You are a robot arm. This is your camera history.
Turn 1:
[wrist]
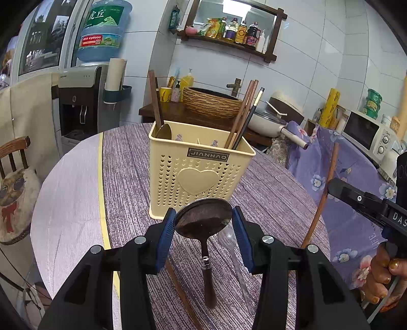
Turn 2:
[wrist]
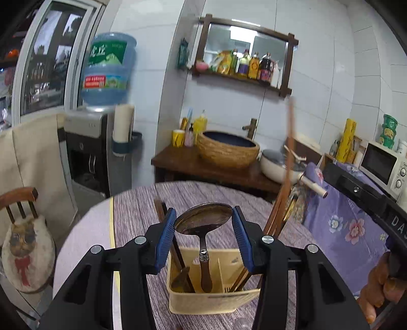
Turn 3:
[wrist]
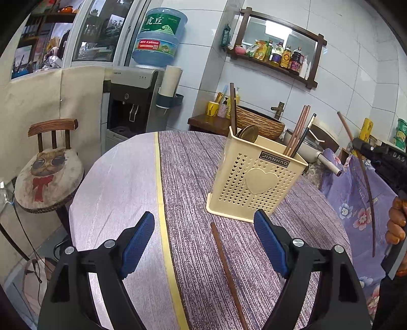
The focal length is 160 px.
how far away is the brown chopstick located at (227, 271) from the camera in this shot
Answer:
about 8 inches
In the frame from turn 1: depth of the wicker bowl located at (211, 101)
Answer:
about 31 inches
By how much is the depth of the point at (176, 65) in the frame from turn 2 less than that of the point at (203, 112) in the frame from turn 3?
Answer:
15 inches
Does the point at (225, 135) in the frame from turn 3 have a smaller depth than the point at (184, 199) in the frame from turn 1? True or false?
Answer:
false
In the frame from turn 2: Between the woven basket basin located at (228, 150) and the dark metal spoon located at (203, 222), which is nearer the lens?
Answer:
the dark metal spoon
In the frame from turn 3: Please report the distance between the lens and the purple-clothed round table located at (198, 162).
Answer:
about 18 inches
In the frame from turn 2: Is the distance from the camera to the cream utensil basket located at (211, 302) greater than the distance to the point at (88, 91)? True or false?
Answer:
false
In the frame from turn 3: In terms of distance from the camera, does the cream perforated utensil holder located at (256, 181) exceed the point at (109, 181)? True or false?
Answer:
false
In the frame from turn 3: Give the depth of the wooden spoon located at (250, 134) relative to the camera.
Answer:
about 10 inches
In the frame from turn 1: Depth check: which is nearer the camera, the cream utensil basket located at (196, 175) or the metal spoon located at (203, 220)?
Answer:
the metal spoon
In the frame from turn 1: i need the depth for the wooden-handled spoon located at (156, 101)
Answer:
about 8 inches
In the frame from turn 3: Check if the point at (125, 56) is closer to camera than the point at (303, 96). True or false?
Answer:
true
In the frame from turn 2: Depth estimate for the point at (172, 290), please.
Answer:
about 5 inches
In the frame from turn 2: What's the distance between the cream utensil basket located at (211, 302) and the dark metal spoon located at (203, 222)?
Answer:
about 5 inches
